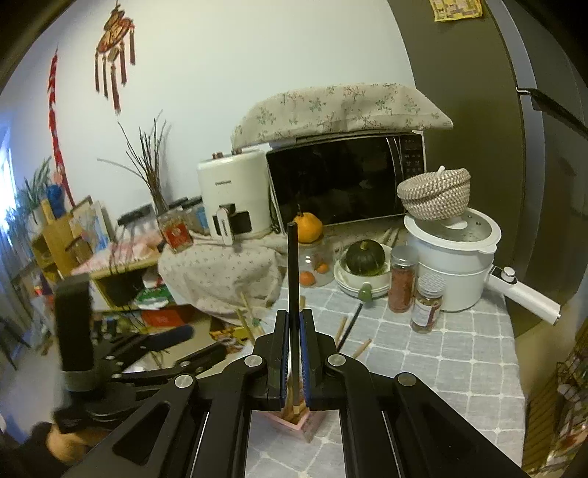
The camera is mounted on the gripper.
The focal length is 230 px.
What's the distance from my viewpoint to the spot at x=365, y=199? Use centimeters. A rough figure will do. 60 centimeters.
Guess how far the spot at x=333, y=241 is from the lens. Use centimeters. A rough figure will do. 65 centimeters.
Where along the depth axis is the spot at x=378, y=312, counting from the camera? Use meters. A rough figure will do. 0.48 meters.
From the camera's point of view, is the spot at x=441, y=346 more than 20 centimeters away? Yes.
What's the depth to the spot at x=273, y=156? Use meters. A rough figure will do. 0.54 meters.
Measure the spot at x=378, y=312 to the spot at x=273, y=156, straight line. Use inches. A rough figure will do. 18 inches.
